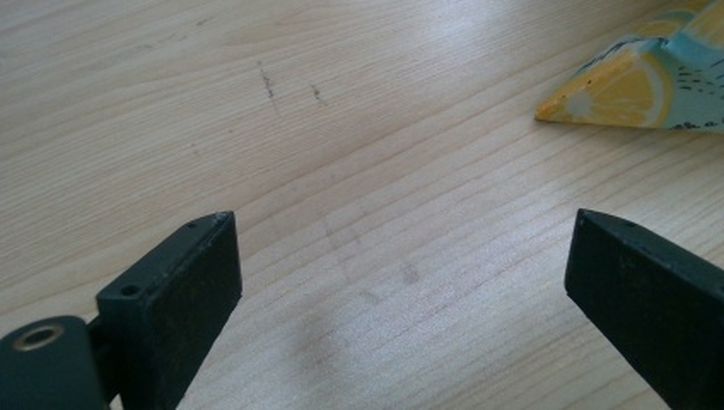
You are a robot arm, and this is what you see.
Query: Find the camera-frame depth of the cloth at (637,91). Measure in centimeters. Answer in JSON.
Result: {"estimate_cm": 13.0}
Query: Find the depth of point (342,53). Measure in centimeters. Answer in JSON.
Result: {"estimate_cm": 19.4}
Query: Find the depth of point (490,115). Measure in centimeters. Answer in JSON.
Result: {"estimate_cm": 16.3}
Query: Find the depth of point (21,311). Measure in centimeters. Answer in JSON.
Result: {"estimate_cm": 14.9}
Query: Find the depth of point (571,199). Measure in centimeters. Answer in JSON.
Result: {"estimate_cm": 13.9}
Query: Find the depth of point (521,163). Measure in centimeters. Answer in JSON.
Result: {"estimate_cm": 14.9}
